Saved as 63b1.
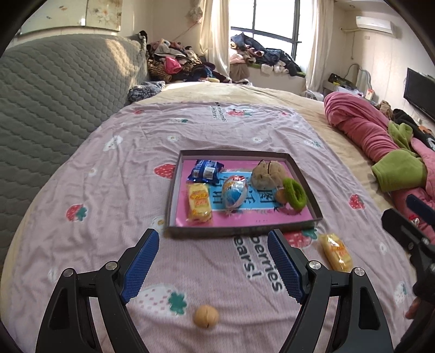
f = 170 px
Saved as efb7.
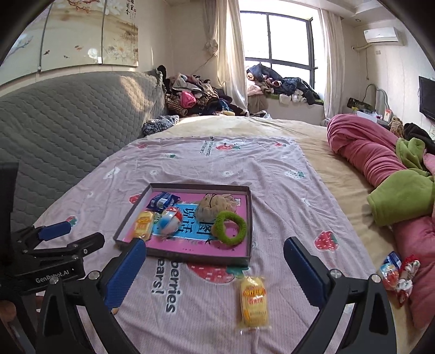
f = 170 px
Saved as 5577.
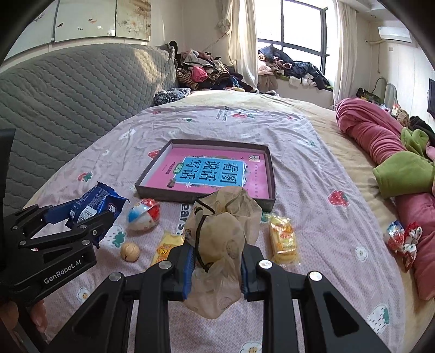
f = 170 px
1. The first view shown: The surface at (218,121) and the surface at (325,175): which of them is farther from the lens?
The surface at (218,121).
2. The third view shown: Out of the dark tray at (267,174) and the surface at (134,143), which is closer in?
The dark tray at (267,174).
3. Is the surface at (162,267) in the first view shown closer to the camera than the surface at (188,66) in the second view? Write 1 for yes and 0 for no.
1
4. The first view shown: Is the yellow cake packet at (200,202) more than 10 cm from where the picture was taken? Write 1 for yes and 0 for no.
1
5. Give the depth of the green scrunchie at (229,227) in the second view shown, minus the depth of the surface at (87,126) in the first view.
-21.1 cm.
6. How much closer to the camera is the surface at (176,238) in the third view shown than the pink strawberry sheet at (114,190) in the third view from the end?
10.4 cm.
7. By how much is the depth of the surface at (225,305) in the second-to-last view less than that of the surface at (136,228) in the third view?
3.6 cm.
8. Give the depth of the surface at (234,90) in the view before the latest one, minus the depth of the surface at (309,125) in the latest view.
142.7 cm.
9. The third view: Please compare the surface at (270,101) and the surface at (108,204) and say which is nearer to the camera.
The surface at (108,204).
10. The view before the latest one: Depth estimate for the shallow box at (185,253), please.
29.1 cm.
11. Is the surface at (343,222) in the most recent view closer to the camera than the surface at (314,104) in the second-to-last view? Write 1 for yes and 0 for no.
1
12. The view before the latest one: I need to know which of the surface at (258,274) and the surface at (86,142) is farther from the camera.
The surface at (86,142).
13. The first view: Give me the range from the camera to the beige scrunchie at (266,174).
36.2 cm.
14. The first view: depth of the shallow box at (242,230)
28.0 cm.
